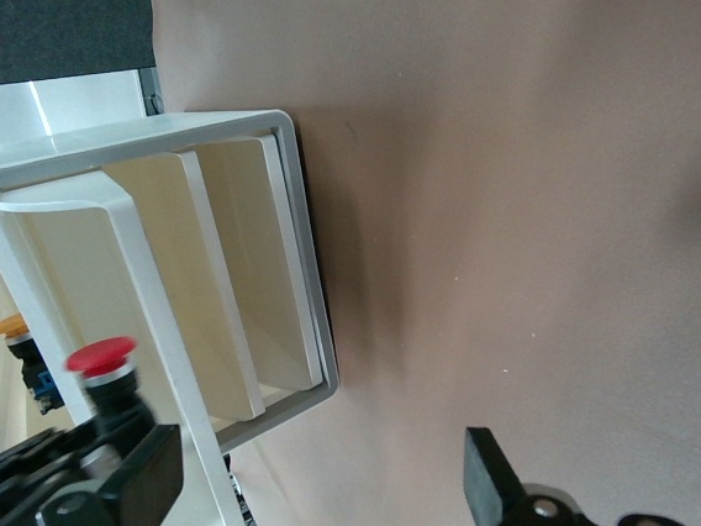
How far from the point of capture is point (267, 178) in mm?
413

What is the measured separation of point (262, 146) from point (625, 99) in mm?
278

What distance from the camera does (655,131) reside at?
0.546 feet

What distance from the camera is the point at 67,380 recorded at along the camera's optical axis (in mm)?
346

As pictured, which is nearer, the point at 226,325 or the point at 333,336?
the point at 226,325

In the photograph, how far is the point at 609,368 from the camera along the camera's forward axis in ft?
0.694

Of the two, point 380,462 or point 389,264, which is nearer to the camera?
point 389,264

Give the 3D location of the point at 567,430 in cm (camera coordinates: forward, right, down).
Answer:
(24.4, 11.2, 8.7)

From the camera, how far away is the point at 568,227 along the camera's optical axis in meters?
0.208

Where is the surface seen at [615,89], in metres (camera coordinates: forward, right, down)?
(0.174, 0.097, -0.063)

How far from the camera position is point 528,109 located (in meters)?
0.207

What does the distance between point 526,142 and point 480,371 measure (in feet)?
0.466

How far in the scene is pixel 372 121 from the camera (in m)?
0.307

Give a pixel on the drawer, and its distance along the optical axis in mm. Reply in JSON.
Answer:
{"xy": [312, 279], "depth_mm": 439}

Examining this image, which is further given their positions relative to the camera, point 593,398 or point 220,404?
point 220,404

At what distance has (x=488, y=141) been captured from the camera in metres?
0.232

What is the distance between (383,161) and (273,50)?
0.157 metres

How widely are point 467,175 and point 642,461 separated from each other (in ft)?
0.515
